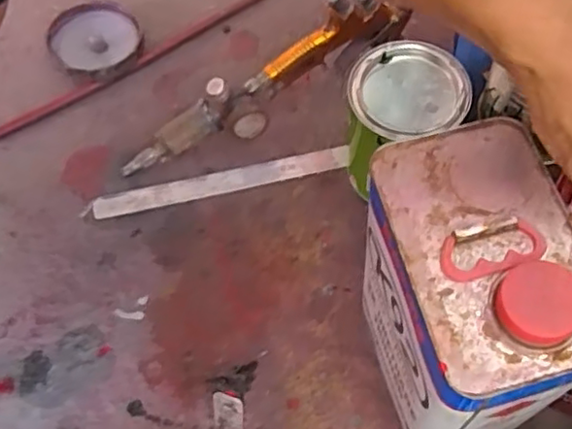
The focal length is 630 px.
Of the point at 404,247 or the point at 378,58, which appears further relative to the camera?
the point at 378,58

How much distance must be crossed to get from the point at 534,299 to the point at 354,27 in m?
0.416

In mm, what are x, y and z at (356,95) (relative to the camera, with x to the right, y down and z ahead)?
(66, -106, 578)

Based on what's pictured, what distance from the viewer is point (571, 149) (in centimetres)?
33.9

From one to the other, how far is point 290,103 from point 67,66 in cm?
26.1

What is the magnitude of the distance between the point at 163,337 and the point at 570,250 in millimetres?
395

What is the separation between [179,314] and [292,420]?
0.153 m

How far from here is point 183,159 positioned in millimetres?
710

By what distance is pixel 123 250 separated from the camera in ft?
2.197

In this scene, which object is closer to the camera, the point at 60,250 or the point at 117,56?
the point at 60,250

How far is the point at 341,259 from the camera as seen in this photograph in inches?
25.29

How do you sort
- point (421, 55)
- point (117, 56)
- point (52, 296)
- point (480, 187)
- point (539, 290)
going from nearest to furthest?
point (539, 290) < point (480, 187) < point (421, 55) < point (52, 296) < point (117, 56)

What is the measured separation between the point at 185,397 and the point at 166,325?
0.077 metres

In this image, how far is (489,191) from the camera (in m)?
0.382

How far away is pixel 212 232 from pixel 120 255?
0.314 ft

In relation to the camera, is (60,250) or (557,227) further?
(60,250)

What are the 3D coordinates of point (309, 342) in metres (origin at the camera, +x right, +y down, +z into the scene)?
(0.023, 0.123, 0.600)

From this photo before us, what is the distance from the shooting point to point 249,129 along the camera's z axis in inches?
26.31

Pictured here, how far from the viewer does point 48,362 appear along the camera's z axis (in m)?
0.617

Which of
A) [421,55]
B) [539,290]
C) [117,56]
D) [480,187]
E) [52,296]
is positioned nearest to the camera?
[539,290]

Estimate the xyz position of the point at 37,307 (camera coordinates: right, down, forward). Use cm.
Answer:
(-24.2, 9.3, 64.7)

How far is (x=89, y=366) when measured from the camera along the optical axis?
0.613 meters

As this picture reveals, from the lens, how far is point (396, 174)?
39.4cm
